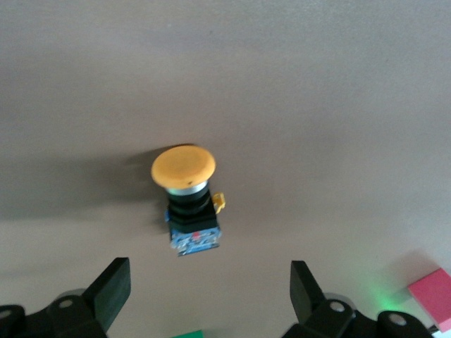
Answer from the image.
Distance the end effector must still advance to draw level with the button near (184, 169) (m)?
Looks like 0.008 m.

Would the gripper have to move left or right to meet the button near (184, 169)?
Left, that's it.

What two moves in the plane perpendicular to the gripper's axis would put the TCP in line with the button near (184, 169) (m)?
Move 0.016 m left and 0.063 m up.

